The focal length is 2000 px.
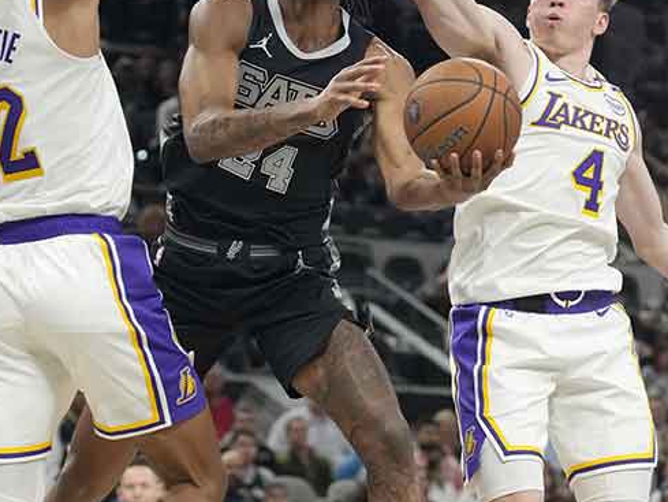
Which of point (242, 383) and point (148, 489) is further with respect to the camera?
point (242, 383)

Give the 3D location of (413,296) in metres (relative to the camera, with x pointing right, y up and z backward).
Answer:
(0.73, -0.41, -18.40)

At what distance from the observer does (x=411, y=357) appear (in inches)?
707

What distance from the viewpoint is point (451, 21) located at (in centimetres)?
660

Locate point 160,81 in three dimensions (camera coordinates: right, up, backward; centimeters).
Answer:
(-189, 184, -2167)

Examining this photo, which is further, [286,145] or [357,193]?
[357,193]

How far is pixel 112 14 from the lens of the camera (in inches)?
951

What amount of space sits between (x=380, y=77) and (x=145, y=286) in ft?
3.01

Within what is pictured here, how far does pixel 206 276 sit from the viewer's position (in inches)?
255

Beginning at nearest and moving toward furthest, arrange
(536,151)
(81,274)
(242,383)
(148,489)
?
(81,274)
(536,151)
(148,489)
(242,383)

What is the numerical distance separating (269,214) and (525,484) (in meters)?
1.19

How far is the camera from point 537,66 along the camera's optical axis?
6.77m

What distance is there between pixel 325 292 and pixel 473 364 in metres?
0.56

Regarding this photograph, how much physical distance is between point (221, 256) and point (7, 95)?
1054 mm

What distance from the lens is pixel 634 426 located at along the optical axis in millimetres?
6617

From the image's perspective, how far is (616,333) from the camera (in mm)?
6691

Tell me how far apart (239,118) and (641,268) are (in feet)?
49.6

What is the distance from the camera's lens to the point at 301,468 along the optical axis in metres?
15.3

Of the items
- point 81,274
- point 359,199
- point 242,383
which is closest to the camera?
point 81,274

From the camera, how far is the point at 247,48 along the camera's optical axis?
6.40 m

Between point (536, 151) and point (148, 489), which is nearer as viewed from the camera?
point (536, 151)

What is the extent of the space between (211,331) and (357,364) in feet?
1.69

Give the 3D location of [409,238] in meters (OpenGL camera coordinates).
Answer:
(0.76, 0.12, -20.24)
